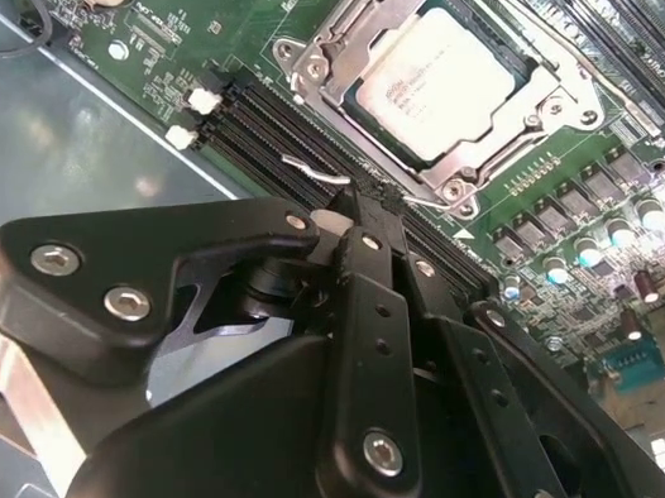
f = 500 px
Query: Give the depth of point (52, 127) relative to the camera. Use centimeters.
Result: Close to 20.7cm.
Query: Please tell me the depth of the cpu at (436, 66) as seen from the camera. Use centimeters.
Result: The depth is 16.4cm.
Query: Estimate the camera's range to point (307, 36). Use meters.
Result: Estimated at 0.176m.
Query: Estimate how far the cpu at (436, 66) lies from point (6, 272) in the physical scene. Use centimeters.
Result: About 14.1cm.
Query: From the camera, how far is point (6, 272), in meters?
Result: It's roughly 0.065m from the lens.
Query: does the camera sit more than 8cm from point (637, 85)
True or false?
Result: true
